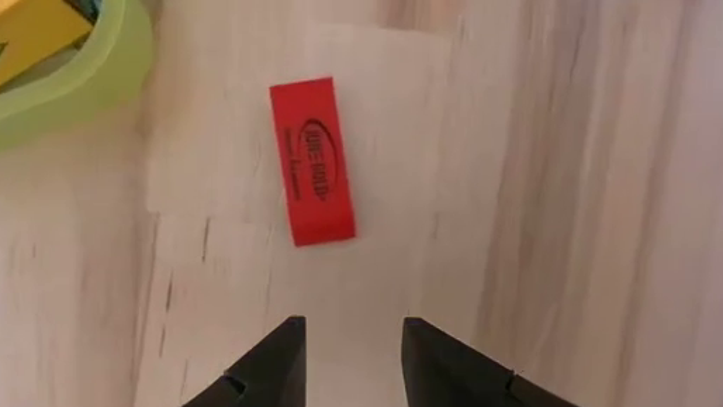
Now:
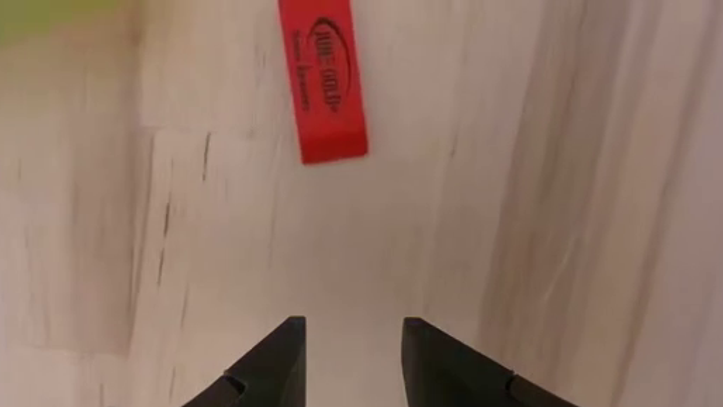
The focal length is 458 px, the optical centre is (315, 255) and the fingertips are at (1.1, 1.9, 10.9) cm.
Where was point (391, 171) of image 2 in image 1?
[378, 252]
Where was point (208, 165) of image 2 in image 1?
[208, 247]
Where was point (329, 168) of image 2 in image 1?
[320, 250]
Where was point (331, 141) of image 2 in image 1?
[321, 225]
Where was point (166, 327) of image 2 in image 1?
[166, 396]
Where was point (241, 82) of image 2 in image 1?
[238, 173]
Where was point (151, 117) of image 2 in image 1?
[155, 203]
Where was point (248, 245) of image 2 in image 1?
[244, 320]
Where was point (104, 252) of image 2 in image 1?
[110, 325]
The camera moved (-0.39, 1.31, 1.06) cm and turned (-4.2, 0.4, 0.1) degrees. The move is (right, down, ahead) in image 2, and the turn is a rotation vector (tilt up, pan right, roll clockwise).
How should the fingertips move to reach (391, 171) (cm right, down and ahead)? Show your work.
Match in image 1: (378, 252)
Lens distortion: small
Without the rotation = (378, 252) rotated by (4.2, -0.4, -0.1) degrees = (375, 218)
Shift in y = 218 - 171 = 47 px
Pixels from centre = 218 - 255 = -37 px
Depth = (focal length * move down - pixels from centre * move ahead) / shift = (458 * 1.31 - (-37) * 1.06) / 47 = (599.98 - (-39.22)) / 47 = 639.2 / 47 = 13.6 cm
Right of the camera = (x - centre x) * depth / focal length = (391 - 315) * 13.6 / 458 = 2.3 cm
Down from the camera = (y - centre y) * depth / focal length = (171 - 255) * 13.6 / 458 = -2.5 cm
From the fingertips = (right, down, depth) - fingertips = (2.3, -2.5, 13.6) - (1.1, 1.9, 10.9) = (1.2, -4.4, 2.7) cm
Between the fingers? no
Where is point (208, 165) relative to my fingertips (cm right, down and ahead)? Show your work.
Match in image 1: (208, 247)
Lens distortion: small
Without the rotation = (208, 247) rotated by (4.2, -0.4, -0.1) degrees = (204, 213)
Shift in y = 213 - 165 = 48 px
Pixels from centre = 213 - 255 = -42 px
Depth = (focal length * move down - pixels from centre * move ahead) / shift = (458 * 1.31 - (-42) * 1.06) / 48 = (599.98 - (-44.52)) / 48 = 644.5 / 48 = 13.4 cm
Right of the camera = (x - centre x) * depth / focal length = (208 - 315) * 13.4 / 458 = -3.1 cm
Down from the camera = (y - centre y) * depth / focal length = (165 - 255) * 13.4 / 458 = -2.6 cm
From the fingertips = (right, down, depth) - fingertips = (-3.1, -2.6, 13.4) - (1.1, 1.9, 10.9) = (-4.2, -4.5, 2.5) cm
Between the fingers? no
